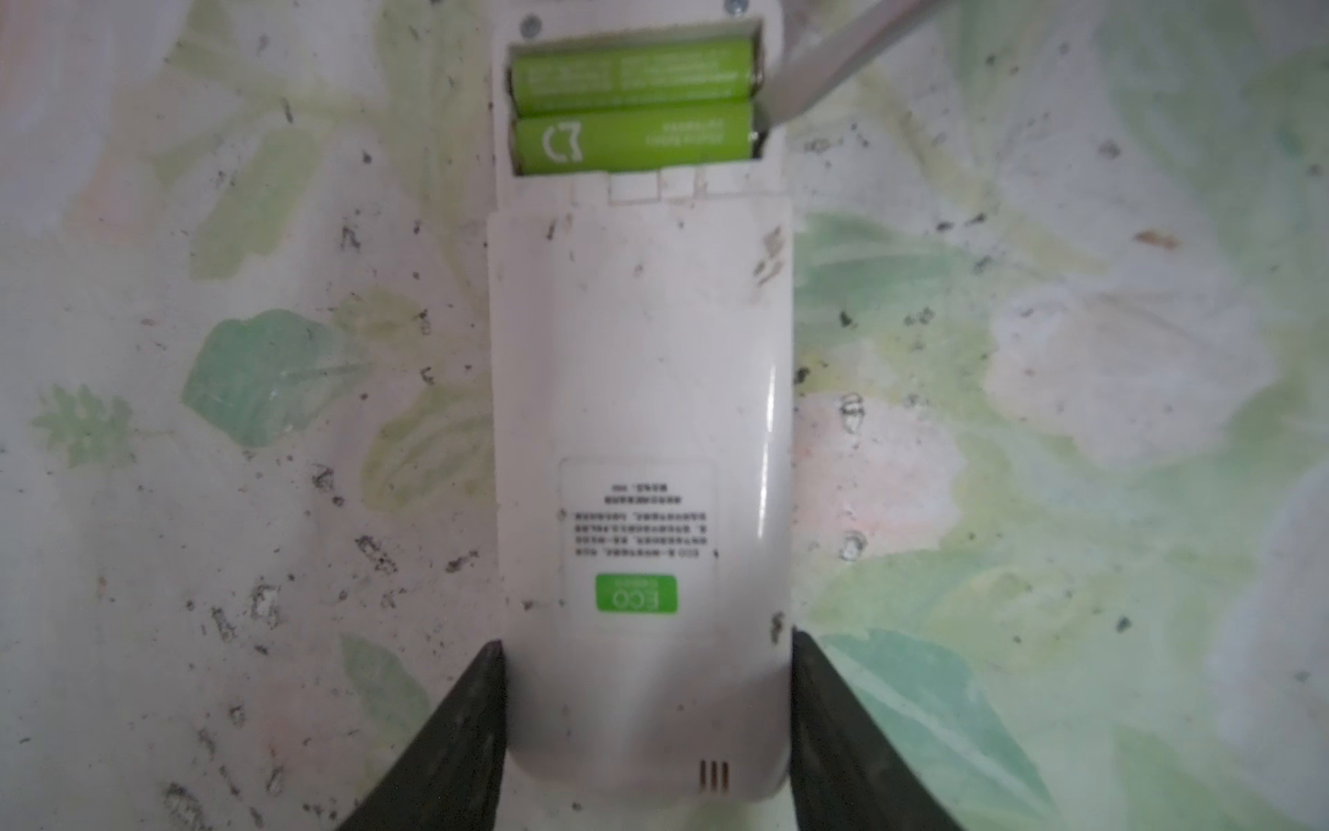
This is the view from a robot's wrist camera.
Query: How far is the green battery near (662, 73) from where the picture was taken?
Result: 7.8 centimeters, roughly.
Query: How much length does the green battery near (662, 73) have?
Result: It's about 4.2 centimeters long.
